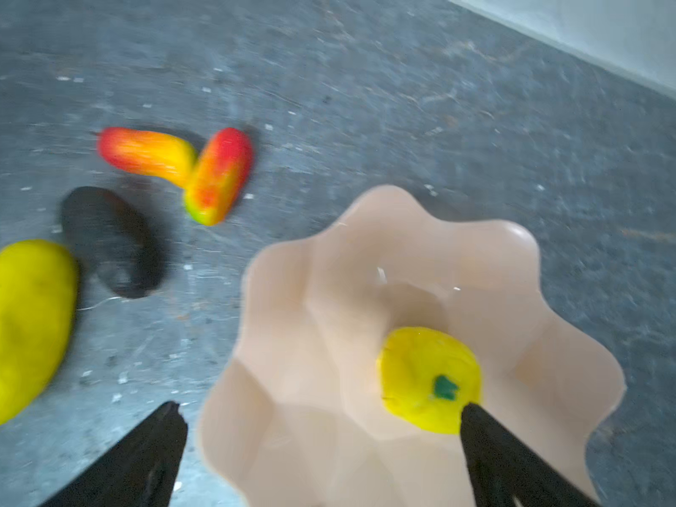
please estimate depth for the surface at (293, 75)
Report lengths in centimetres. A rough figure will do. Leave out the unit.
28
What depth does the camera see the surface at (487, 311) at? Report lengths in centimetres. A rough figure will do. Leave out the unit.
22
What's the depth to the surface at (527, 386)? Report lengths in centimetres. A rough figure will do. Leave out the unit.
21
Where along the depth axis is the surface at (84, 97), counting from the camera? Report lengths in centimetres. A rough figure will do. Leave out the unit.
26
Looking at this photo, what's the depth of the surface at (550, 429)? Report lengths in centimetres. A rough figure will do. Leave out the unit.
20
Could you estimate how far the surface at (121, 102) is from the camera? Report lengths in centimetres. A rough figure will do. Leave out the unit.
26
